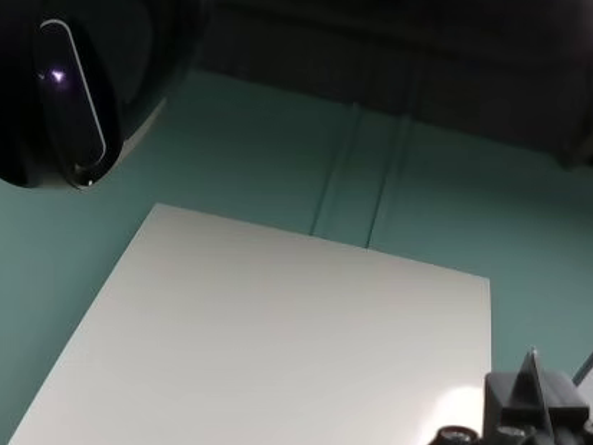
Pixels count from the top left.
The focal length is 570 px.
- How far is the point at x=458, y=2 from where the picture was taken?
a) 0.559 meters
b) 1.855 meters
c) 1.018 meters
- b
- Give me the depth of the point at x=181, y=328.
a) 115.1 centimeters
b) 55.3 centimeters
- a
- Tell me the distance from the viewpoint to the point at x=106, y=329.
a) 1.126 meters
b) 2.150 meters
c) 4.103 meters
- a
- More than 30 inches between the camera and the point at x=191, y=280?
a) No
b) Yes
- b
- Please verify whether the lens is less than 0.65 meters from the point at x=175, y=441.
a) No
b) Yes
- a
